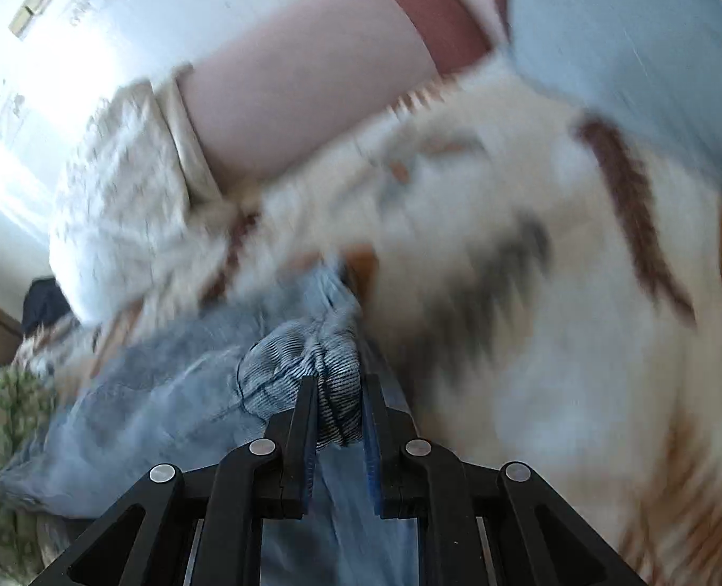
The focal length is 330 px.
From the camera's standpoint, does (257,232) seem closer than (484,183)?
No

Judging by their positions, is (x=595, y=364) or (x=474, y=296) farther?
(x=474, y=296)

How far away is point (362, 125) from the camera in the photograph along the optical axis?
1.348 feet

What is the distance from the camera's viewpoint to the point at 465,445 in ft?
0.484

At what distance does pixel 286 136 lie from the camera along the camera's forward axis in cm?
40.7

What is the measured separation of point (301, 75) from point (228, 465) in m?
0.456

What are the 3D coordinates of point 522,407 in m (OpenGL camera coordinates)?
(0.083, -0.057, -0.143)

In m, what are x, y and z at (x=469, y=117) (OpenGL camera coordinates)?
(0.123, 0.193, -0.310)

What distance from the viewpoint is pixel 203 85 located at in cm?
37.7

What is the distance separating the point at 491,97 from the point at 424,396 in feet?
1.130

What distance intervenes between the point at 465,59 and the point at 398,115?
0.475 ft

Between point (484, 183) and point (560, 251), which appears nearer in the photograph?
point (560, 251)

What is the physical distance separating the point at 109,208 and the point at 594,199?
1.849 feet

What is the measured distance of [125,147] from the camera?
0.365 m

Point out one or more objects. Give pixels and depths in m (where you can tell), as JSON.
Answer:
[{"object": "cream leaf-patterned blanket", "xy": [576, 317], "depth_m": 0.153}, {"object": "pink cushion", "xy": [306, 85], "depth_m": 0.374}, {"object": "pants", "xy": [152, 413]}, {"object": "waistband", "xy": [332, 370], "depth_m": 0.117}]

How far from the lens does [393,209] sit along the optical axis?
275 millimetres

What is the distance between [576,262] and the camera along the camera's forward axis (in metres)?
0.171

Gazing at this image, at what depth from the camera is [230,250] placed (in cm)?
36.5
